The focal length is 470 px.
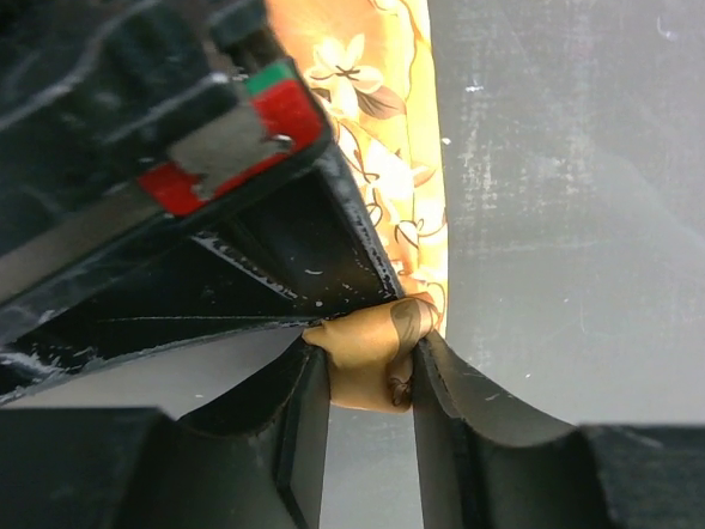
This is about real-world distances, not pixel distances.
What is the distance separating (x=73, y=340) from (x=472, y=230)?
0.109m

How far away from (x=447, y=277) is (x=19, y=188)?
0.117 metres

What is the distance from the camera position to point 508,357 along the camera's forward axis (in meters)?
0.155

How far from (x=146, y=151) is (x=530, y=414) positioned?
0.069 metres

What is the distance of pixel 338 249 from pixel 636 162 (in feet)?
0.322

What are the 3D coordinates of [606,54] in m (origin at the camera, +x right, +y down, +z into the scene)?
(0.072, -0.060, 0.129)

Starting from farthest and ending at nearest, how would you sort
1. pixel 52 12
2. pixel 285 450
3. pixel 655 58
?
pixel 655 58 > pixel 285 450 > pixel 52 12

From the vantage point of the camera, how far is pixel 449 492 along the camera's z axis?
6.6 centimetres

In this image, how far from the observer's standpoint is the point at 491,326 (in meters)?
0.152

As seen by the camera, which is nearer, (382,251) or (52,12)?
(52,12)

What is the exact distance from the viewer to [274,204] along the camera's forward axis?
0.281ft

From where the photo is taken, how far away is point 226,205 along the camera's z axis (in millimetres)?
61

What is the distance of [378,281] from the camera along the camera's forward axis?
119mm

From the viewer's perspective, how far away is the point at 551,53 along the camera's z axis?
13.0 cm

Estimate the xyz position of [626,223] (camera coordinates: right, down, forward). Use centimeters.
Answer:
(8.5, -1.3, 14.1)

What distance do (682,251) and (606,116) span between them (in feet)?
0.165

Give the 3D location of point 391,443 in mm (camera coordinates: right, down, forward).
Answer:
(14, 64, 166)

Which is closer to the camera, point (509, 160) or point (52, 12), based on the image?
point (52, 12)

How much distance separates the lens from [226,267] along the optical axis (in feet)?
0.309

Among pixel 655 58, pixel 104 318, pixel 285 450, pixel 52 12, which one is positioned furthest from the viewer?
pixel 655 58

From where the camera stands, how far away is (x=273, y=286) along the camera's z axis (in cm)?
10.5

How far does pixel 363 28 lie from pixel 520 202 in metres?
0.068

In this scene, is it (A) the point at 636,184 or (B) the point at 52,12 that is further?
(A) the point at 636,184
